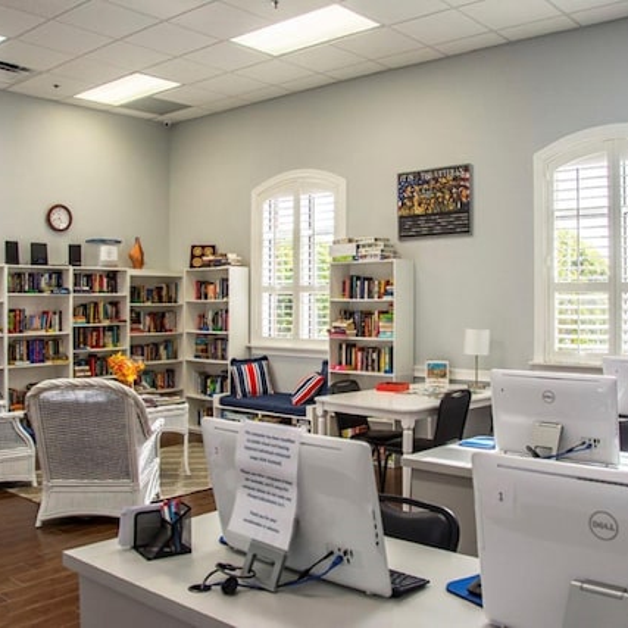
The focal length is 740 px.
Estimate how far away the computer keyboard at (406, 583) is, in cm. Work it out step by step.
Opposite edges: (390, 582), (429, 582)
Physical size ~ 10.3 cm
Size in the image = 429 - 390 = 39 px
Depth = focal length * physical size / size in the image = 740 * 10.3 / 39 = 195.4 cm
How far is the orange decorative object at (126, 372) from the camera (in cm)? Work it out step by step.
Opposite edges: (107, 359), (140, 375)
Physical size ~ 31.4 cm
Size in the image = sqrt((140 - 107)**2 + (375 - 359)**2) = 37 px
Depth = focal length * physical size / size in the image = 740 * 31.4 / 37 = 628.0 cm
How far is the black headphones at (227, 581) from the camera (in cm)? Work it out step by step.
Opposite edges: (188, 590), (258, 586)
Physical size ~ 18.7 cm
Size in the image = sqrt((258 - 188)**2 + (590 - 586)**2) = 70 px
Depth = focal length * physical size / size in the image = 740 * 18.7 / 70 = 197.7 cm
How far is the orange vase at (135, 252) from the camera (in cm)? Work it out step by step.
Opposite edges: (135, 236), (137, 269)
Physical size ~ 37.7 cm
Size in the image = sqrt((137 - 135)**2 + (269 - 236)**2) = 33 px
Depth = focal length * physical size / size in the image = 740 * 37.7 / 33 = 845.4 cm
